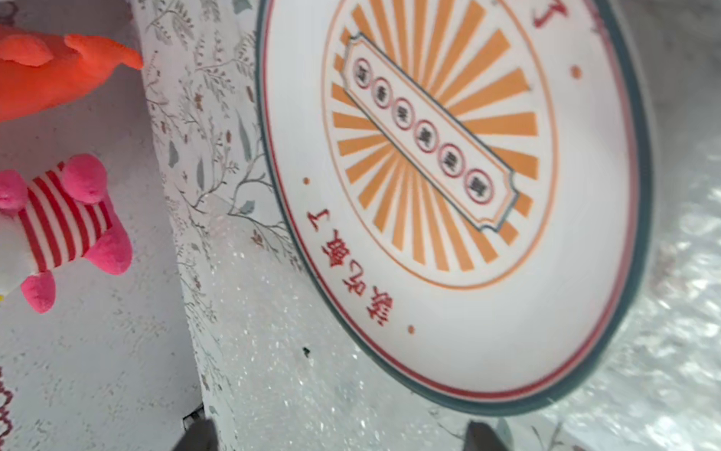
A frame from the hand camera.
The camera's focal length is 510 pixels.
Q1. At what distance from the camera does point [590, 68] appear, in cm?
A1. 12.4 centimetres

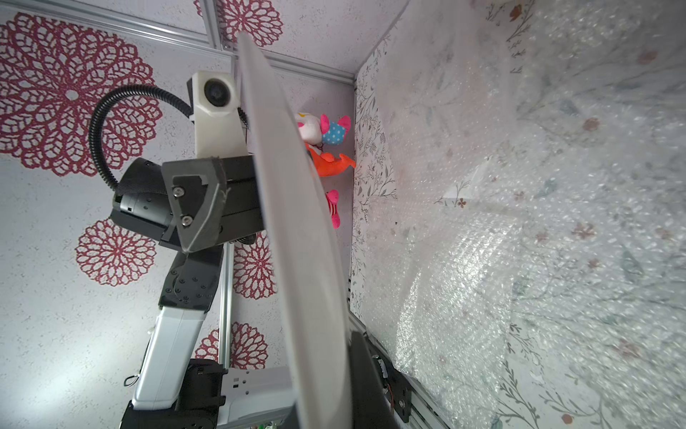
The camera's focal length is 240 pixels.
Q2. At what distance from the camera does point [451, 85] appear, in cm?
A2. 39.3 centimetres

